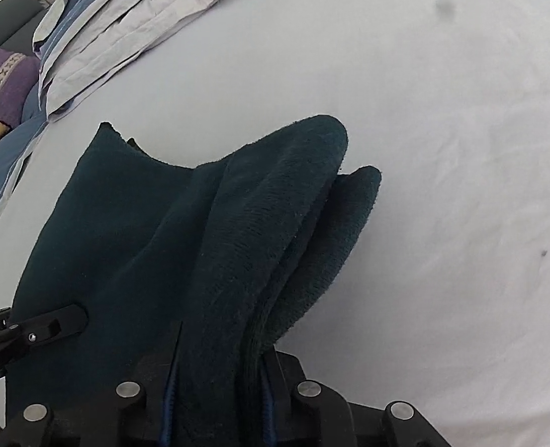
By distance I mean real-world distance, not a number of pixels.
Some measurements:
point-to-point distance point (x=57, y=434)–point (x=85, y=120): 74.4 cm
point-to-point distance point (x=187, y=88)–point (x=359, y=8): 29.8 cm
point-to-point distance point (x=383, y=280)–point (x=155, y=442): 17.2 cm
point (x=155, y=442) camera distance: 5.6 cm
